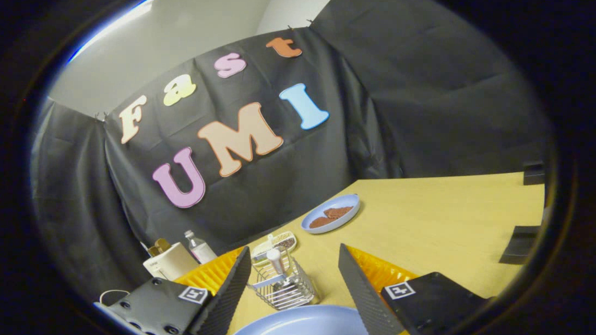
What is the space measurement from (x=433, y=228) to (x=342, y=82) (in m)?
0.967

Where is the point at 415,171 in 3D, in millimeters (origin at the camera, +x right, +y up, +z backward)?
(667, -10, -858)

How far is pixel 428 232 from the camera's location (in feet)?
0.727

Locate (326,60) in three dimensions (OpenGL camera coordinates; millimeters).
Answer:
(169, 741, -884)

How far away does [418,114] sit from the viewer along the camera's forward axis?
0.715 meters

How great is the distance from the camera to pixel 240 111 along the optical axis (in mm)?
867

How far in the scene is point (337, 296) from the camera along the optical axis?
19.0 centimetres

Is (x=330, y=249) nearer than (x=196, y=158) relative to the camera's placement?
Yes

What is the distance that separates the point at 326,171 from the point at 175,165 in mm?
809

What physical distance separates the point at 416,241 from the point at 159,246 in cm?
73.4

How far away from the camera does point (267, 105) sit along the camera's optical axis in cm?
89.0

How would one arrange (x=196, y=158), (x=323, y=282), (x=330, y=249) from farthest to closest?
(x=196, y=158), (x=330, y=249), (x=323, y=282)

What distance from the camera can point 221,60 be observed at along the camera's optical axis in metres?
0.860

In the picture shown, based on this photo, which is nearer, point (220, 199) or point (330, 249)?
point (330, 249)

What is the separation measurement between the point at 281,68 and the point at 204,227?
1115mm

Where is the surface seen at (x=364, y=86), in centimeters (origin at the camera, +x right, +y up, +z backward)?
(39.6, 56.5, -92.1)

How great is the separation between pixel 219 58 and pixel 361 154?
111.2cm

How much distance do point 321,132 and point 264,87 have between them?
1.402 feet

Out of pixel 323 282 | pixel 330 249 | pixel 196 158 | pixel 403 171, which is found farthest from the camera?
pixel 403 171

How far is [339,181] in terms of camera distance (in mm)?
874

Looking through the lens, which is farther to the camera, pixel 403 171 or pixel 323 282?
pixel 403 171

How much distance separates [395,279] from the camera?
0.244 feet

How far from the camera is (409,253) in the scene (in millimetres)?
206
